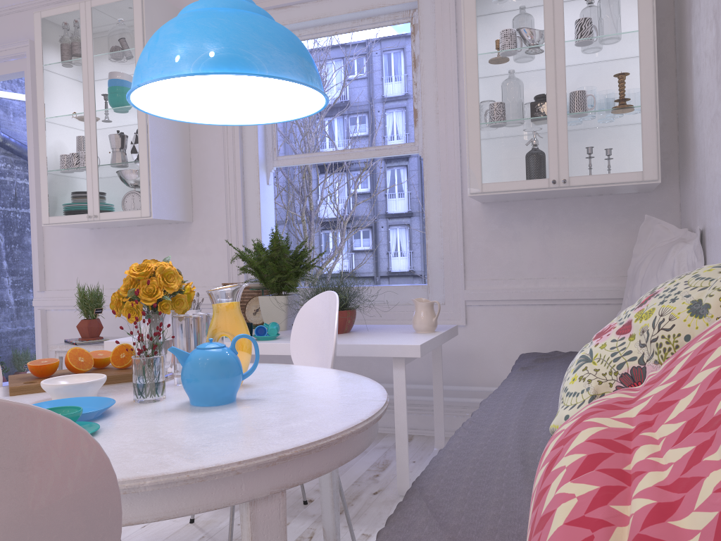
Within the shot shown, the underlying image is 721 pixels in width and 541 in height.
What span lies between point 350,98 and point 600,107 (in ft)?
4.93

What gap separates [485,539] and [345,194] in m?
6.28

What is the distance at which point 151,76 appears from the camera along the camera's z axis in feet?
5.19

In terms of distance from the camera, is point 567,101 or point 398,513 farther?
point 567,101

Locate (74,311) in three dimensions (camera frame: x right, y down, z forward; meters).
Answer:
(-1.94, 0.28, 4.25)

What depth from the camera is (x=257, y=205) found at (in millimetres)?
3797

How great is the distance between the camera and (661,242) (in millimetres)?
2787

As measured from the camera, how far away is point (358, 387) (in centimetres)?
155

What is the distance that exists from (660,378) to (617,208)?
97.6 inches

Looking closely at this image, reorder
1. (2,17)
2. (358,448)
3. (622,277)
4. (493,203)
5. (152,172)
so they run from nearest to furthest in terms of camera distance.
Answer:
(358,448), (622,277), (493,203), (152,172), (2,17)

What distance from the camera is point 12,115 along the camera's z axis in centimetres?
514

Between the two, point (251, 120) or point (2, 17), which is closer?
point (251, 120)

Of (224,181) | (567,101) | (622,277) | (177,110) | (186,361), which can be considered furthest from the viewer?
(224,181)

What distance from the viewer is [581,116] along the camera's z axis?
2750 millimetres

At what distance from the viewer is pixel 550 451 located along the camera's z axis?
79 centimetres

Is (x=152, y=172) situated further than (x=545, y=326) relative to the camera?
Yes

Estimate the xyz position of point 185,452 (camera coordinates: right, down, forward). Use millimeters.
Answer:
(-294, 306, 1049)

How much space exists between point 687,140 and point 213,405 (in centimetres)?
236

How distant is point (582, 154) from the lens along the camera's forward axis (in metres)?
2.75

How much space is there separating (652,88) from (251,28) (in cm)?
185

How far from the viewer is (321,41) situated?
3.75 metres

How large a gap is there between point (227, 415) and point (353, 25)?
2.94 metres

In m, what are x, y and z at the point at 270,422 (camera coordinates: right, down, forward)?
(-0.18, 0.30, 1.23)
